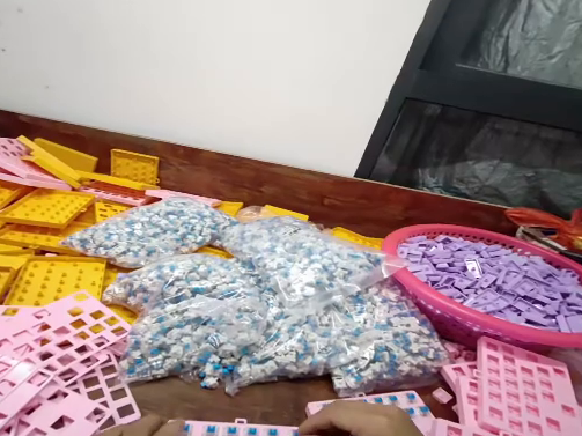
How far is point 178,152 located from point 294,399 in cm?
63.8

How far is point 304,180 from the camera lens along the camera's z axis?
2.548ft

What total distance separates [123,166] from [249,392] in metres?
0.668

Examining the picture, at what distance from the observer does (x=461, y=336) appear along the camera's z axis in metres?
0.505

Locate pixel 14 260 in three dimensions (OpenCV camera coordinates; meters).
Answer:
(-0.386, 0.079, 0.493)

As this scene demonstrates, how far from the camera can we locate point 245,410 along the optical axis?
0.374 meters

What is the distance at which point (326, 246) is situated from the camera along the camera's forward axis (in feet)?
1.791

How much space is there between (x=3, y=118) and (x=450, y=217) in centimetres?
102.1

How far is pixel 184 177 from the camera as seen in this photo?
0.810 meters

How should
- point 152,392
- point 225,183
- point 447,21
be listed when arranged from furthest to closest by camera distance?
1. point 225,183
2. point 447,21
3. point 152,392

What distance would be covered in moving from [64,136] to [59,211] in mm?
292

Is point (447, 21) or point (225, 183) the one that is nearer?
point (447, 21)

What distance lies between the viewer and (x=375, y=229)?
0.851 m

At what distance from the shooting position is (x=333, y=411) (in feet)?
1.004

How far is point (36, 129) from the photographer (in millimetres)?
786

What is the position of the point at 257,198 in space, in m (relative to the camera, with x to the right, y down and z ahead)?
(-0.077, -0.059, 0.819)

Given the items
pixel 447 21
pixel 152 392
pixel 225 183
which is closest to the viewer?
pixel 152 392

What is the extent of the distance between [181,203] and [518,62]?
0.783 m

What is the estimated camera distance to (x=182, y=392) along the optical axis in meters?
0.378

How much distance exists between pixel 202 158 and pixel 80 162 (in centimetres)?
27.6

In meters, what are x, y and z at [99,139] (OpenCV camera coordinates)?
(-0.418, -0.226, 0.790)

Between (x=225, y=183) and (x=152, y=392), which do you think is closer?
(x=152, y=392)
